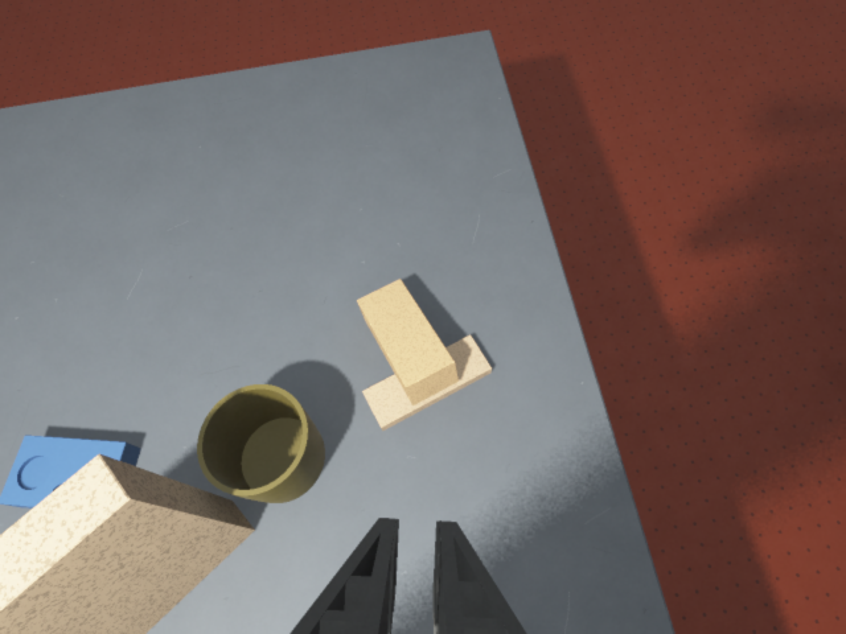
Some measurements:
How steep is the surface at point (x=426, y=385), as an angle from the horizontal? 79 degrees
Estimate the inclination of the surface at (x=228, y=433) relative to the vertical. 3 degrees
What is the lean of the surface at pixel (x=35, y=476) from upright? 89 degrees
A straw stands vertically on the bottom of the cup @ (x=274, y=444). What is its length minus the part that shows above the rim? 67 mm
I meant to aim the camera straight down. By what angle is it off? 26 degrees
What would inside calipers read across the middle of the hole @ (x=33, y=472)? 28 mm
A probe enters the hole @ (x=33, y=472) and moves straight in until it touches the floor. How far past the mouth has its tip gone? 4 mm
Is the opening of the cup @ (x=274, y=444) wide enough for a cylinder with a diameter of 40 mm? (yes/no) yes
